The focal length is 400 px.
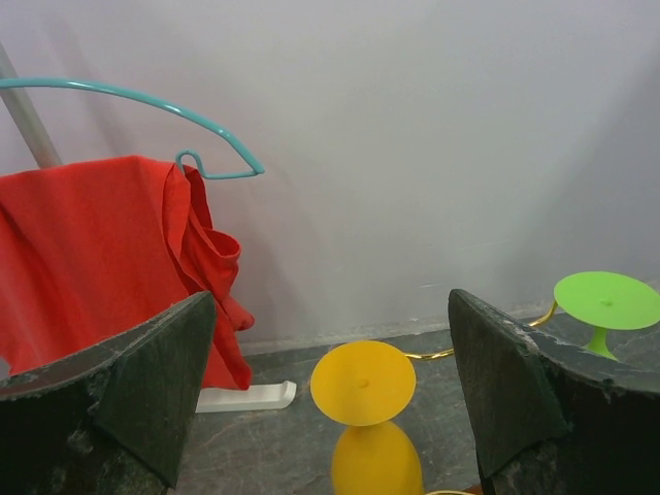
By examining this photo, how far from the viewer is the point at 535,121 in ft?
1.63

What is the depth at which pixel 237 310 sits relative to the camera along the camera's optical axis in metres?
0.48

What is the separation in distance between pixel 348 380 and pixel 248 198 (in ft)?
1.04

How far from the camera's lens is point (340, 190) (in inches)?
20.88

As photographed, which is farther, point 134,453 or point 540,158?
point 540,158

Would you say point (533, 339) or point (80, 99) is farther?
point (80, 99)

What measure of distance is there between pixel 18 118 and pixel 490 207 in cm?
54.0

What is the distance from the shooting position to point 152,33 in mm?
427

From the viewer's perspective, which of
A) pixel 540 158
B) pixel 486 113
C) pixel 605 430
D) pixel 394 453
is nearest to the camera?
pixel 605 430

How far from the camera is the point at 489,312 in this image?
4.56 inches

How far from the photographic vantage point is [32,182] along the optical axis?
364 mm

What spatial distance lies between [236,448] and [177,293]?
0.824 feet

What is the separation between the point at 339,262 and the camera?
59.0 centimetres

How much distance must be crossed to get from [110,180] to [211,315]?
0.959ft

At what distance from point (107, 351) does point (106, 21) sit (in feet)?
1.51

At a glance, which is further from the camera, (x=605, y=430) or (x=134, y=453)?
(x=134, y=453)

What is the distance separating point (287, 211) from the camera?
0.55 m

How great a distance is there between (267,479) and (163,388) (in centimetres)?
46.5

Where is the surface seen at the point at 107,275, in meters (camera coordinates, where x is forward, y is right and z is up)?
(0.410, -0.235, -0.030)

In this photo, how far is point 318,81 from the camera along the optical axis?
45.9cm

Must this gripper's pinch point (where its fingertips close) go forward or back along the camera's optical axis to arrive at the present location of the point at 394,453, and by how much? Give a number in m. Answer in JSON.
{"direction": "forward", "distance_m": 0.164}

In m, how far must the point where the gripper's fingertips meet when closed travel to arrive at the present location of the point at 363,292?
0.48

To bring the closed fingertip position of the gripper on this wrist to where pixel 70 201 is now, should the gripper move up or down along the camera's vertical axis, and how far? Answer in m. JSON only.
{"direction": "up", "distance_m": 0.062}

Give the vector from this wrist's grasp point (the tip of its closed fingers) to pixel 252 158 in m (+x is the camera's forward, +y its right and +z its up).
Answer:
(0.239, -0.079, 0.105)

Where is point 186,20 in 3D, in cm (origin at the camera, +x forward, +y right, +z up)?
(42.1, -15.9, 23.9)

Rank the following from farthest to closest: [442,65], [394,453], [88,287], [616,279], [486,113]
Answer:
[486,113] > [442,65] > [88,287] > [616,279] > [394,453]

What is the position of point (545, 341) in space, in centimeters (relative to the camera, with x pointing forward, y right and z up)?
(9.5, 5.0, -2.3)
